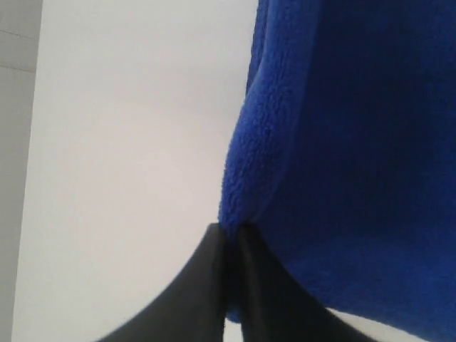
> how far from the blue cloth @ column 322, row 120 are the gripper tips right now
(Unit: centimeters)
6.5
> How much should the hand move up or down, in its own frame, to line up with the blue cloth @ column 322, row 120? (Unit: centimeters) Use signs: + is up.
3.4
